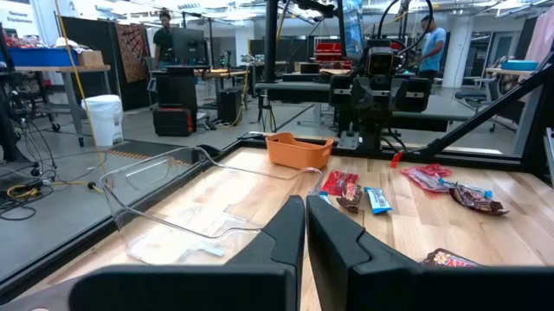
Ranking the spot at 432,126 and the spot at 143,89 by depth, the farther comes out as the spot at 143,89.
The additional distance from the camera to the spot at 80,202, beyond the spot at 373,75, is 1.84 metres.
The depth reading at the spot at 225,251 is 0.38 metres.
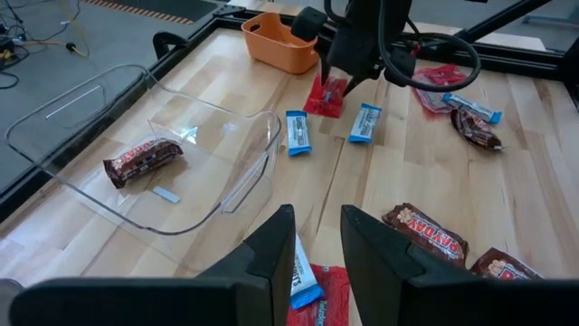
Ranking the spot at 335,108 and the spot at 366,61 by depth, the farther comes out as the spot at 335,108.
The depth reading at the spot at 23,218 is 0.35 metres.
